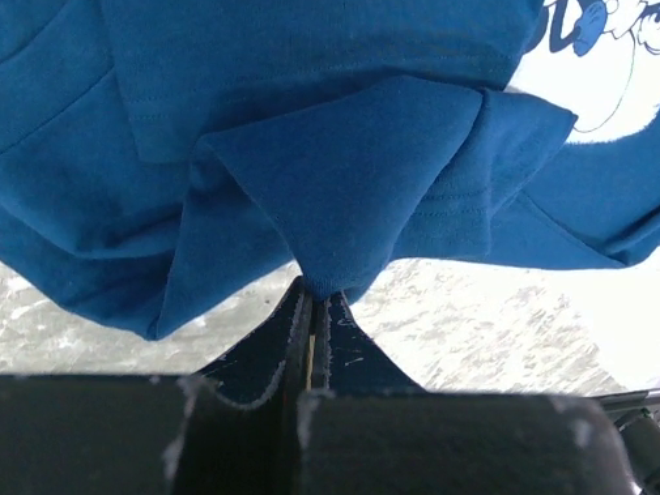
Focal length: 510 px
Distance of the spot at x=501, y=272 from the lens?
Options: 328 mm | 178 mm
328 mm
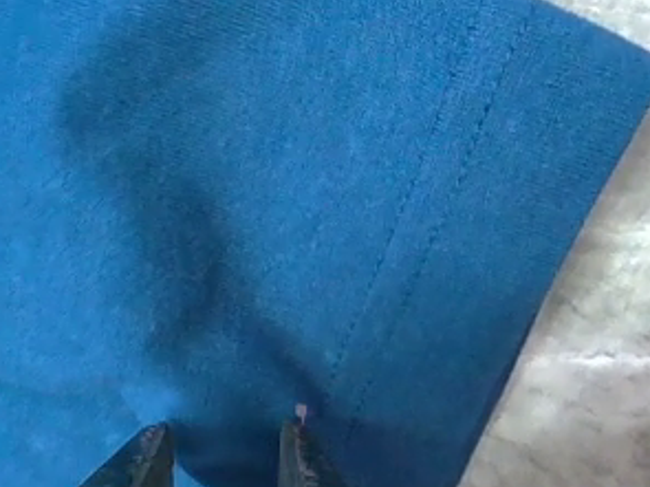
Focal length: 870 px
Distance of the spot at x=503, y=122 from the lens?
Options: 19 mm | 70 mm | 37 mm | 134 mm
134 mm
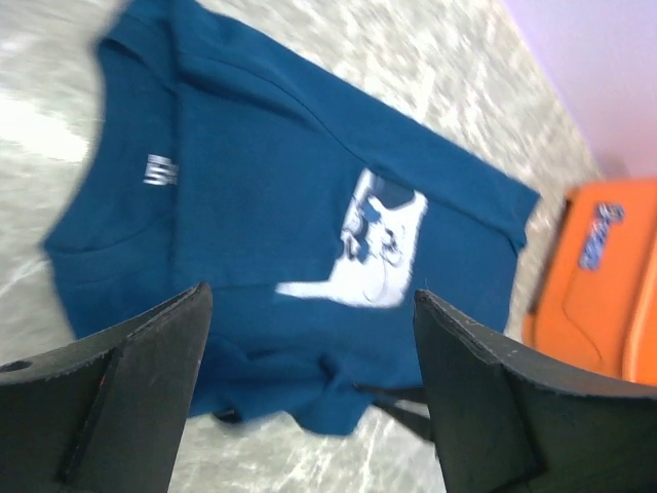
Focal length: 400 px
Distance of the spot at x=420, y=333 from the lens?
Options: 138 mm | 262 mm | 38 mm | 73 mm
138 mm
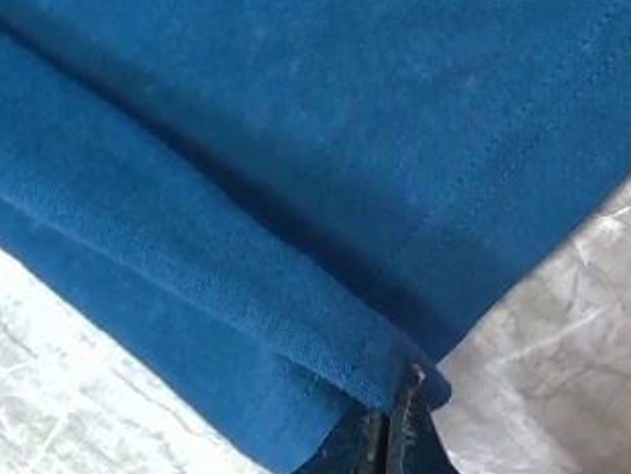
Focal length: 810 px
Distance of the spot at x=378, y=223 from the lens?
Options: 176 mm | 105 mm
176 mm
